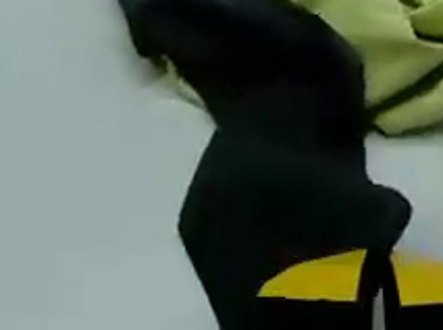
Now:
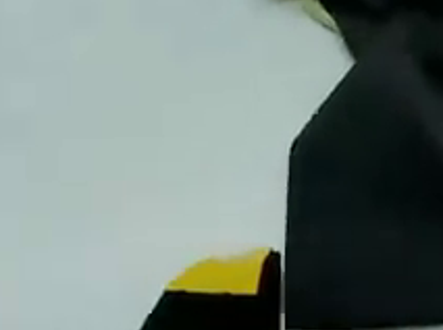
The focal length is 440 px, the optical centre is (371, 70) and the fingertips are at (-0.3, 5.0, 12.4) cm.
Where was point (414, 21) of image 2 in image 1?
[273, 84]
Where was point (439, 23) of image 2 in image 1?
[297, 82]
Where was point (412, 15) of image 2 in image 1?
[271, 78]
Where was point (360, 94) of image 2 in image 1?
[229, 163]
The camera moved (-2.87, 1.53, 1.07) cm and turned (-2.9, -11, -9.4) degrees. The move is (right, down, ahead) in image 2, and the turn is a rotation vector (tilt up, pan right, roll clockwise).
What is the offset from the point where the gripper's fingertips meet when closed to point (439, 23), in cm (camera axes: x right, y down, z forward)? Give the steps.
Match in image 1: (297, 82)
Lens distortion: small
Without the rotation = (297, 82) rotated by (2.9, 11, 9.4) degrees = (383, 55)
Disparity in x = 383 - 439 = -56 px
Pixels from centre = 383 - 371 = 12 px
Depth = (focal length * move right - pixels from centre * move ahead) / disparity = (440 * (-2.87) - 12 * 1.07) / (-56) = (-1262.8 - 12.84) / (-56) = -1275.64 / (-56) = 22.8 cm
Right of the camera = (x - centre x) * depth / focal length = (439 - 371) * 22.8 / 440 = 3.5 cm
Down from the camera = (y - centre y) * depth / focal length = (23 - 70) * 22.8 / 440 = -2.4 cm
Offset = (right, down, depth) - fingertips = (3.5, -2.4, 22.8) - (-0.3, 5.0, 12.4) = (3.8, -7.4, 10.4) cm
Is that point where the fingertips would close? no
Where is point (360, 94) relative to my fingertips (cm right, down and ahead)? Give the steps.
Match in image 1: (229, 163)
Lens distortion: too large to triangulate
Depth by eye ≈ 19.1 cm
Right of the camera = (x - centre x) * depth / focal length = (360 - 371) * 19.1 / 440 = -0.5 cm
Down from the camera = (y - centre y) * depth / focal length = (94 - 70) * 19.1 / 440 = 1.0 cm
Offset = (right, down, depth) - fingertips = (-0.5, 1.0, 19.1) - (-0.3, 5.0, 12.4) = (-0.2, -4.0, 6.7) cm
Is that point where the fingertips would close? no
